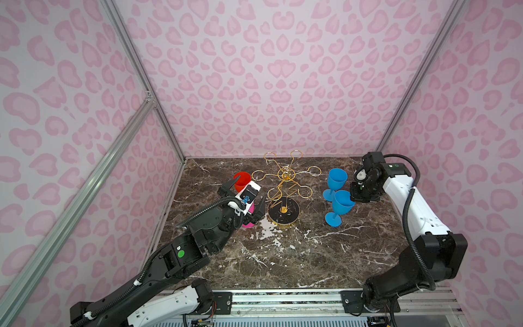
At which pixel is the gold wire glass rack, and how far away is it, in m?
(282, 209), 0.967 m
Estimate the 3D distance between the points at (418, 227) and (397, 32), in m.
0.757
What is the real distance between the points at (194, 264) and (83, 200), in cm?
41.0
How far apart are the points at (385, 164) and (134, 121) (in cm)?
92.4
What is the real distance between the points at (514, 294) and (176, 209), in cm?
123.9
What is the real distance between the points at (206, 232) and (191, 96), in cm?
78.0
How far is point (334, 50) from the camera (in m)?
0.838
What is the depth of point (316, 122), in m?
1.092
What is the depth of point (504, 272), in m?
0.605
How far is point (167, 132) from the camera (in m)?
1.081
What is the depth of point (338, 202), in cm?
80.9
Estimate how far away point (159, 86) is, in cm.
93.4
